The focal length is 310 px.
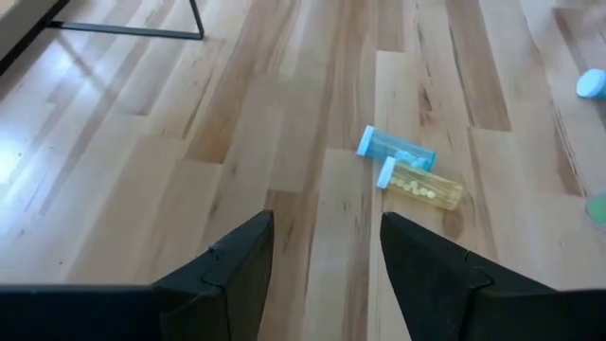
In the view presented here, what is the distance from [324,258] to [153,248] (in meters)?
0.13

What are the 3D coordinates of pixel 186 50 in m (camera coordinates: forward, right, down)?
(0.351, -0.137, -0.141)

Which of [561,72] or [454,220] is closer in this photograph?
[454,220]

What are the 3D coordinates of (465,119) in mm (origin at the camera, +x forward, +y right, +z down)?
(296, 155, -52)

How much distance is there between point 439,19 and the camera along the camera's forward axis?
1.236 ft

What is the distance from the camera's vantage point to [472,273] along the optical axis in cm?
6.4

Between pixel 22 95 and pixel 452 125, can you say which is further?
pixel 22 95

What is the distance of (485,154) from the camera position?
0.28m

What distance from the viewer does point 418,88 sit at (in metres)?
0.32

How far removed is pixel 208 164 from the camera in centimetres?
27.2

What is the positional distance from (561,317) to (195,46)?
38.9 centimetres

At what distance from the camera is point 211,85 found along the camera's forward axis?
0.32 meters

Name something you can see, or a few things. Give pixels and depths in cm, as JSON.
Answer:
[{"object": "teal bottle", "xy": [396, 150], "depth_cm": 25.9}, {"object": "yellow bottle", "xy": [423, 186], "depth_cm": 25.4}]

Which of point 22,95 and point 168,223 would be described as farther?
point 22,95

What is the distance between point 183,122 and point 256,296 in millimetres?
254

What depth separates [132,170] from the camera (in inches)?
10.59

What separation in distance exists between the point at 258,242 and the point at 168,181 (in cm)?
21.2

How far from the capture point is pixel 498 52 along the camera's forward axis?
34.5 cm
